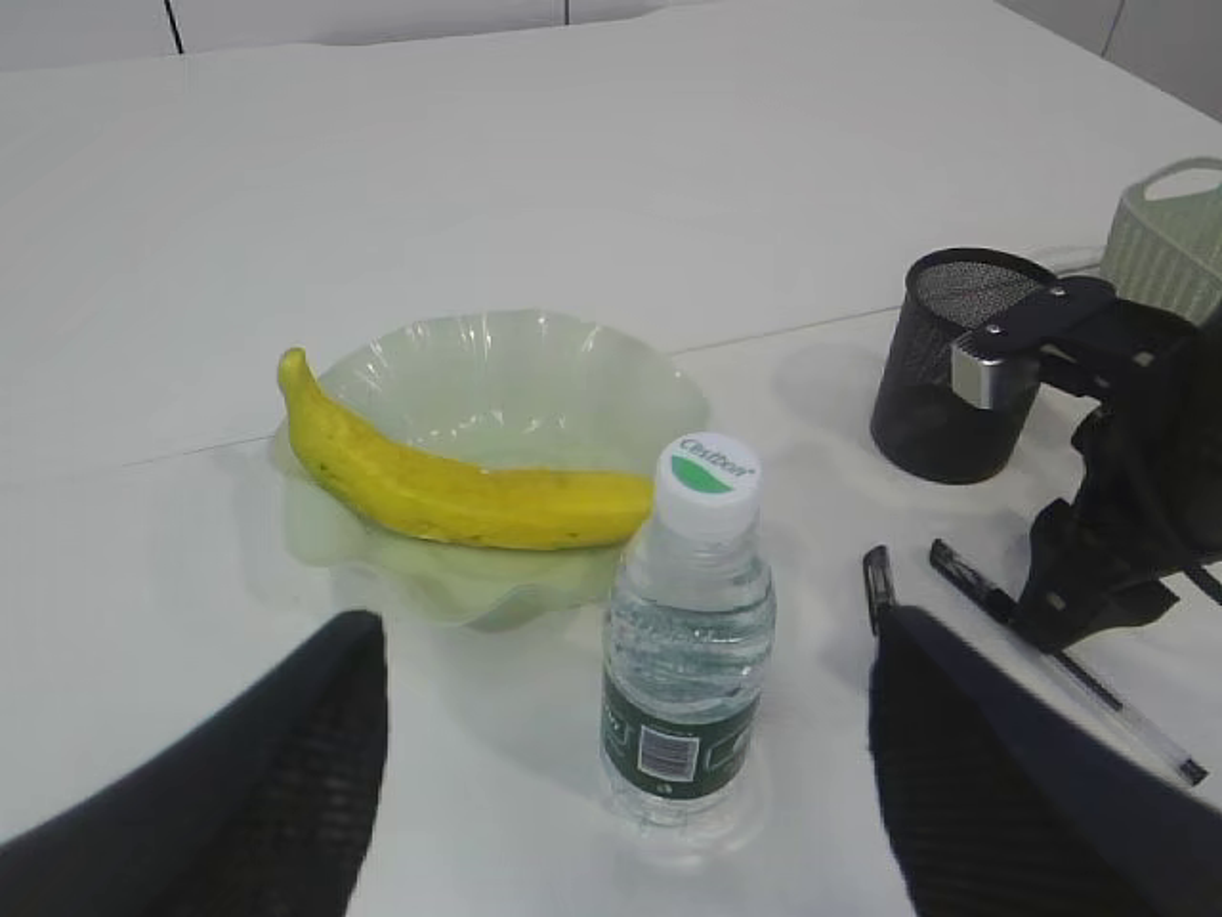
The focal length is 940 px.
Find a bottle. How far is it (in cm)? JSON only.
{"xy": [690, 621], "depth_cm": 30.2}
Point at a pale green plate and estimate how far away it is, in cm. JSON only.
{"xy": [499, 390], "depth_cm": 54.7}
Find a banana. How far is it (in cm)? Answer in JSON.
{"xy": [422, 495], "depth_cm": 46.5}
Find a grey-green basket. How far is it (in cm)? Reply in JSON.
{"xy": [1165, 243], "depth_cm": 55.7}
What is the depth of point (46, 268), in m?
0.672
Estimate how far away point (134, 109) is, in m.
0.870
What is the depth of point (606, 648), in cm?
33.3
